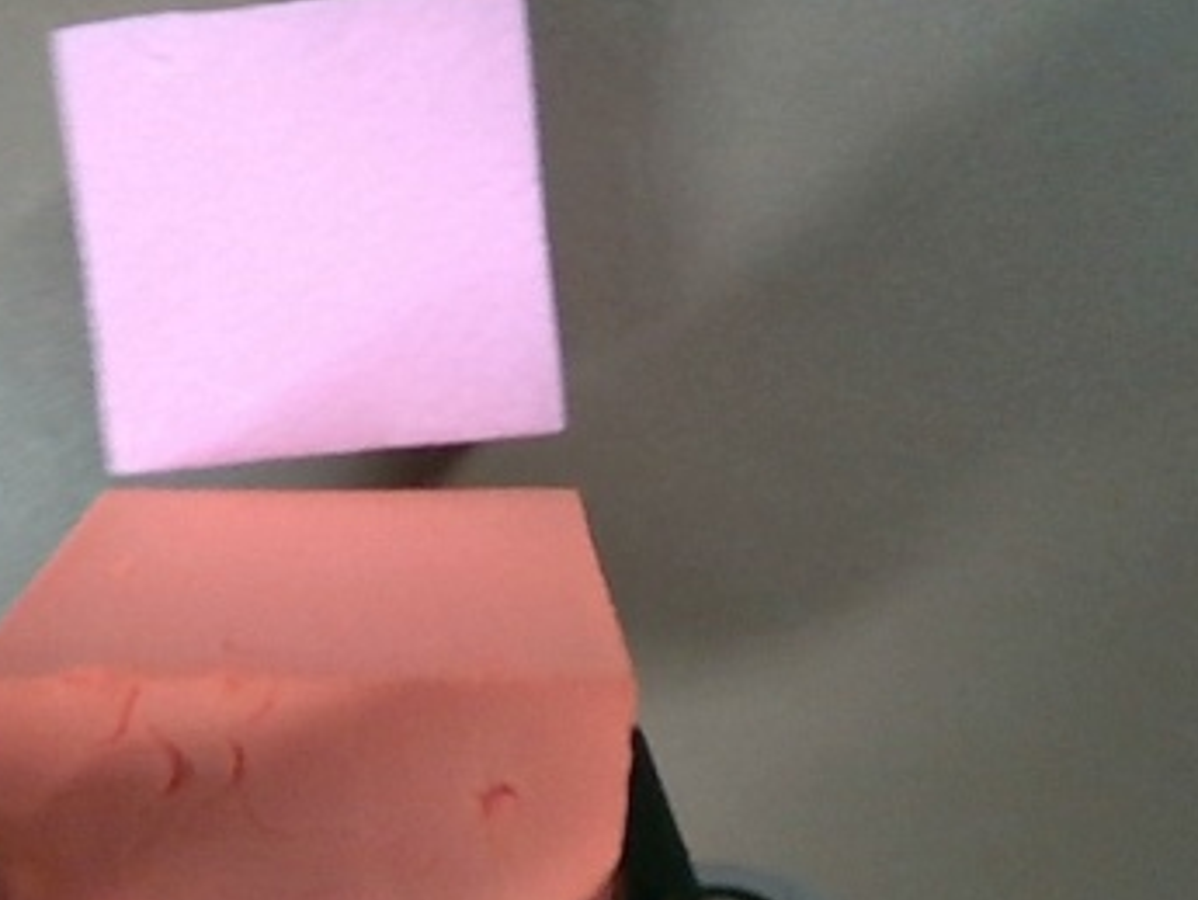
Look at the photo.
### Would the light pink block at 303,178 sit on the right once the photo is rotated through 180 degrees?
yes

### Was the camera aimed too far right to have the light pink block at 303,178 centred?
yes

